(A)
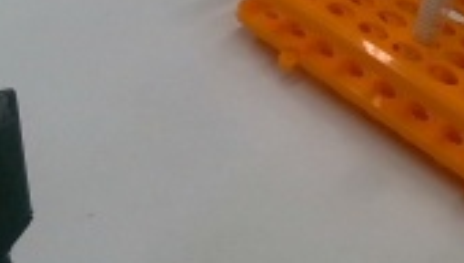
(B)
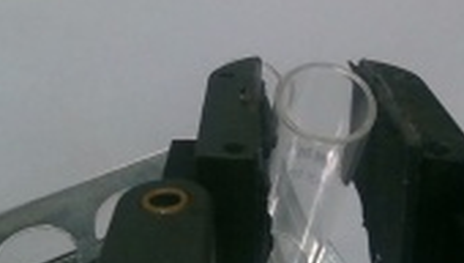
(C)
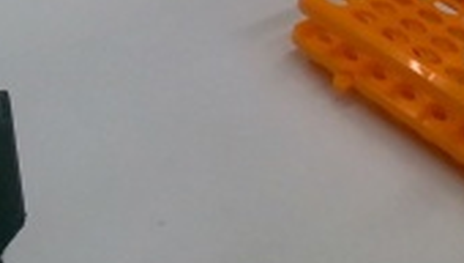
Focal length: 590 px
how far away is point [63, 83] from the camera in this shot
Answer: Around 334 mm.
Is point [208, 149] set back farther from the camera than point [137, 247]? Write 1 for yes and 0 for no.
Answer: 1
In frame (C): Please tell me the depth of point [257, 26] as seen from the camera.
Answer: Around 416 mm.
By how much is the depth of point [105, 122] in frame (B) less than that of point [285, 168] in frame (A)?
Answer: 54 mm.
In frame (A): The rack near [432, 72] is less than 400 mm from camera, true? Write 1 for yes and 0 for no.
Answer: 1
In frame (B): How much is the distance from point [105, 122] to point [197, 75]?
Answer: Around 47 mm.
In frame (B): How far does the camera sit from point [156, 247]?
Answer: Around 65 mm.
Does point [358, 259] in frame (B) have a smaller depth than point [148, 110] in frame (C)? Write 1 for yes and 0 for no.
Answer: 1
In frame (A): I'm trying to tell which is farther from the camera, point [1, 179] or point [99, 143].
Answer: Point [99, 143].
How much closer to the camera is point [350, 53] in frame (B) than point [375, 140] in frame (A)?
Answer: 53 mm.
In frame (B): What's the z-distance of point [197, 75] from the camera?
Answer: Around 270 mm.
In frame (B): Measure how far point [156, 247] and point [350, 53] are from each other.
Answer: Around 231 mm.
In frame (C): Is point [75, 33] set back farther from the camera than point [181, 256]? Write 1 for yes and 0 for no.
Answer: 1
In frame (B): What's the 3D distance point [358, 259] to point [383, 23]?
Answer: Around 132 mm.
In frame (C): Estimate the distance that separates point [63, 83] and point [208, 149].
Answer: Around 91 mm.
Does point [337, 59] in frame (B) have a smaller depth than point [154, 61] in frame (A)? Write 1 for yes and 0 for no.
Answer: 1
